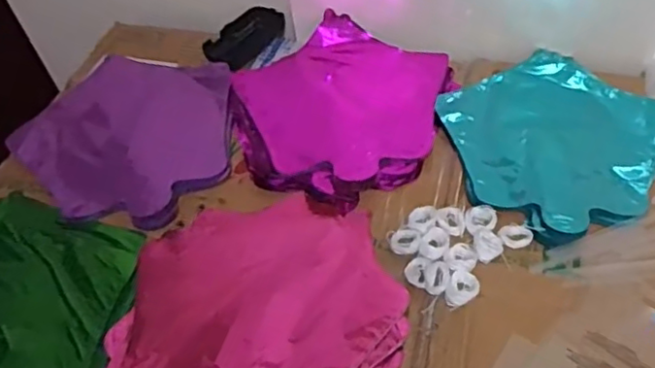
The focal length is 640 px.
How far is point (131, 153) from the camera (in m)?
0.662
